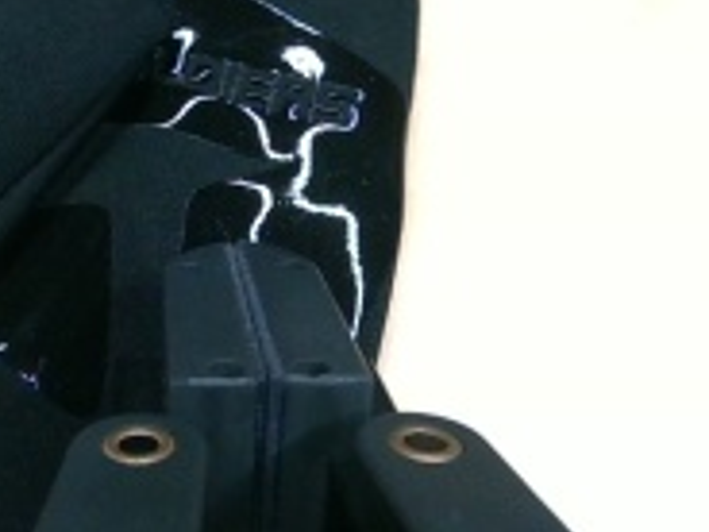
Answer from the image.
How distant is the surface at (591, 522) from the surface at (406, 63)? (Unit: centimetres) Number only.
7.1
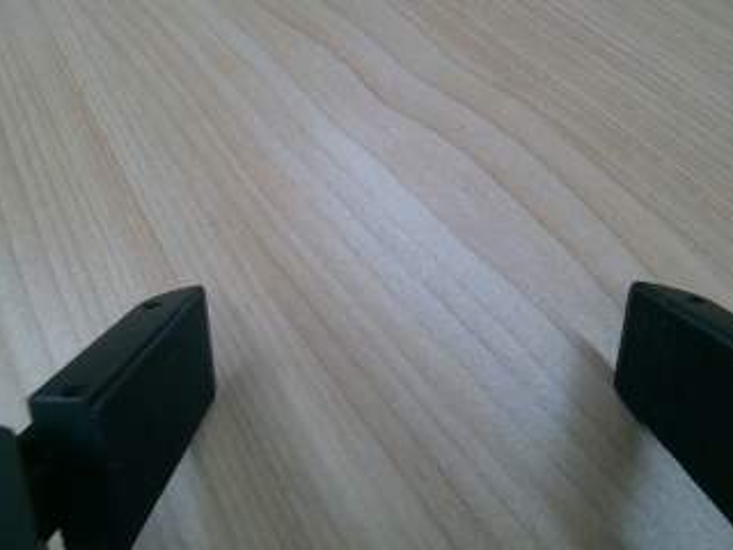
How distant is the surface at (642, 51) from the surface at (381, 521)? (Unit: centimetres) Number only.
15.1
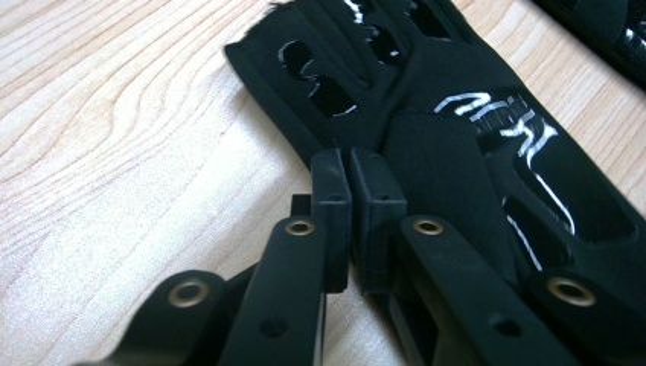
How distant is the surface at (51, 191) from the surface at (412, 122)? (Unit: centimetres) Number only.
11.7
